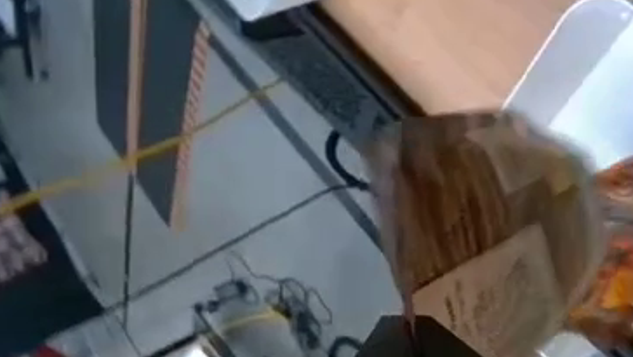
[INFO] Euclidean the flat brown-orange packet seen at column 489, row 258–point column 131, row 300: 482 centimeters
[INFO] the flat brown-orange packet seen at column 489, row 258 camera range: 12 centimeters
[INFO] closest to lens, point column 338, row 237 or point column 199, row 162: Point column 338, row 237
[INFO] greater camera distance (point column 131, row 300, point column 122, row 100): Point column 131, row 300
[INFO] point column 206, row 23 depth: 238 centimeters
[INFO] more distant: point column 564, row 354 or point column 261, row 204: Point column 261, row 204
